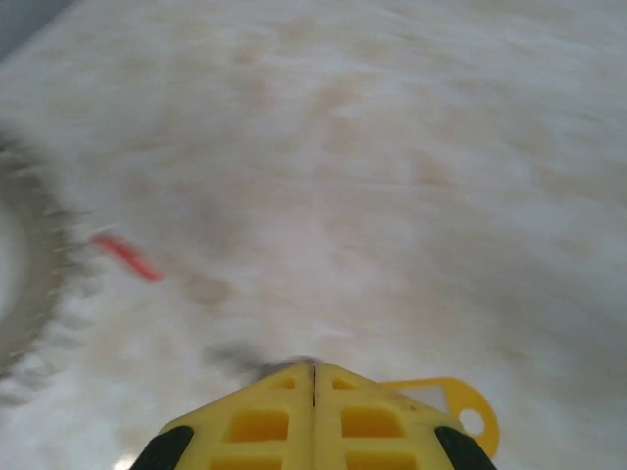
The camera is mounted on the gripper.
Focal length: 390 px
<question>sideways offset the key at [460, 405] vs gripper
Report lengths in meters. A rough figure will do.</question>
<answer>Close to 0.09 m right.</answer>
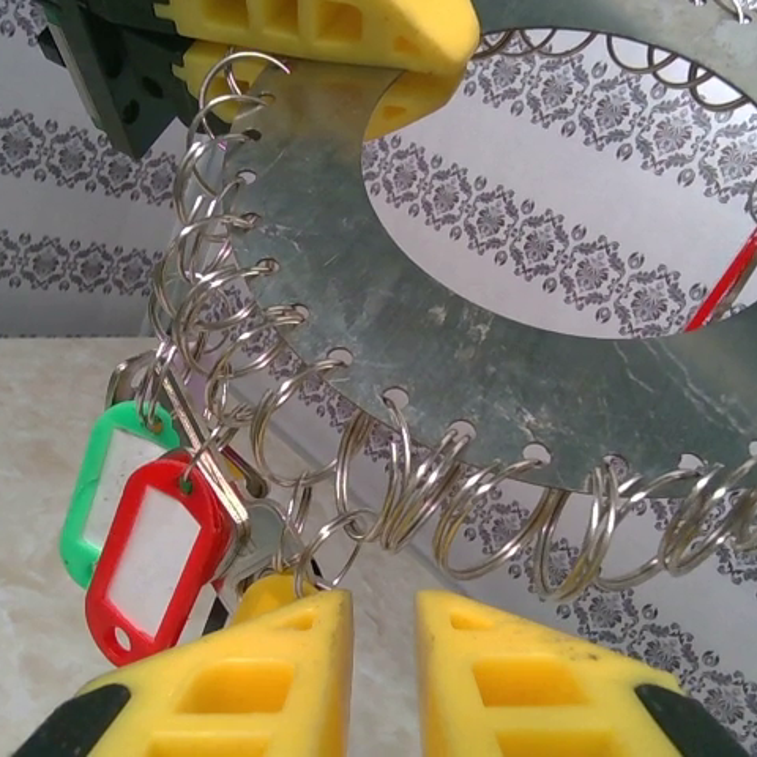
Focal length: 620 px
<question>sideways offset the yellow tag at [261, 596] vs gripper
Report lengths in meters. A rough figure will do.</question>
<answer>Close to 0.02 m left.</answer>
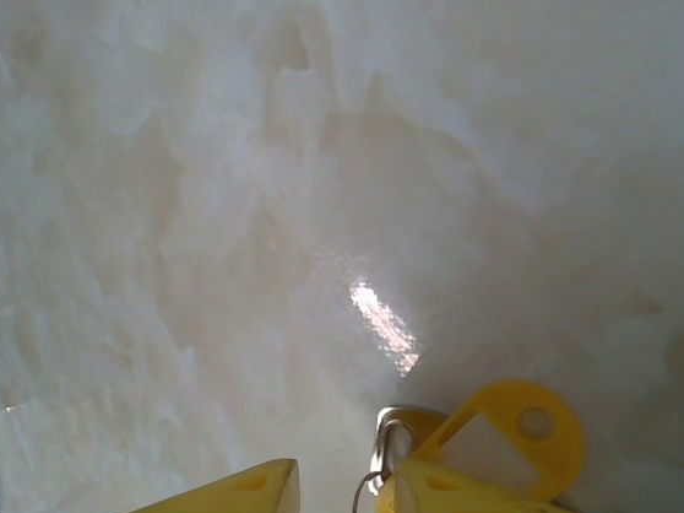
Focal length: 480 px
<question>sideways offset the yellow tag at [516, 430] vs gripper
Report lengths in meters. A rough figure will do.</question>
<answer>Close to 0.03 m right.</answer>
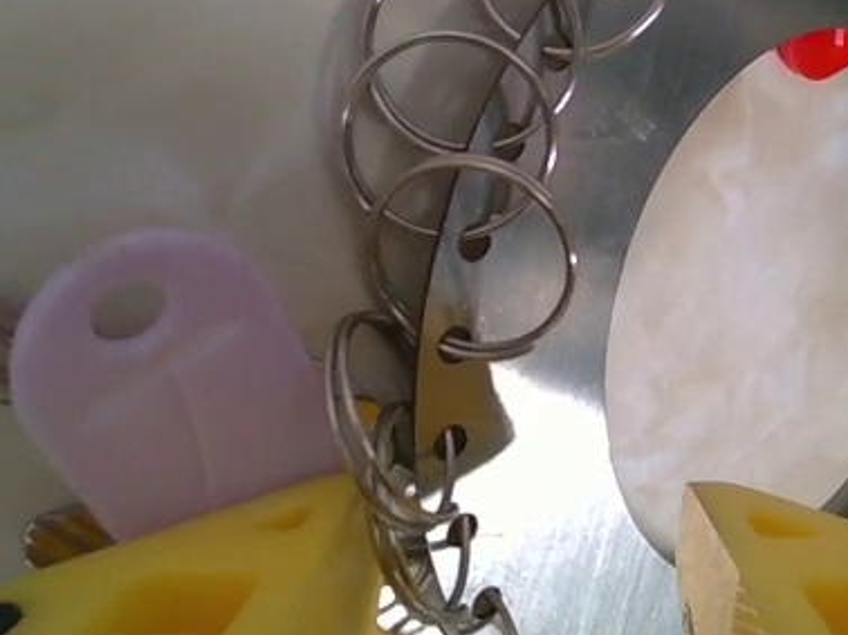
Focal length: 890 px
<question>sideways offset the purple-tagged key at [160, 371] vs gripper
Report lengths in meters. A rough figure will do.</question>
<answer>Close to 0.03 m left.</answer>
